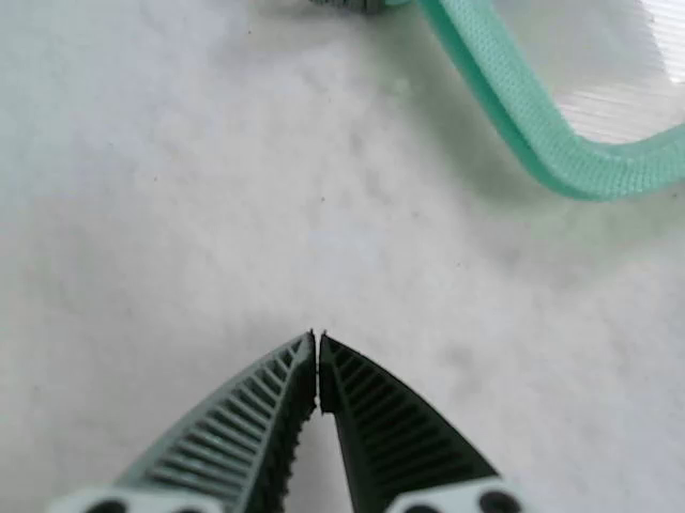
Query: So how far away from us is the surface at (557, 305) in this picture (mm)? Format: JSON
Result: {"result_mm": 173}
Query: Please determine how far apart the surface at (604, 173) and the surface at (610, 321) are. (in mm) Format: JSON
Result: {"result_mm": 54}
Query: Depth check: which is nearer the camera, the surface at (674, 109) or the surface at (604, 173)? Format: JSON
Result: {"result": "surface at (604, 173)"}
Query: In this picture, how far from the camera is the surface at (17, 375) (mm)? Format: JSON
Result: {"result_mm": 185}
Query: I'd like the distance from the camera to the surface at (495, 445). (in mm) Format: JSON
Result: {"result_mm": 167}
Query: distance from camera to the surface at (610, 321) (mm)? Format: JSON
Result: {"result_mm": 170}
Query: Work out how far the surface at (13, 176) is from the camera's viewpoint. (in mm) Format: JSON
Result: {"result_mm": 194}
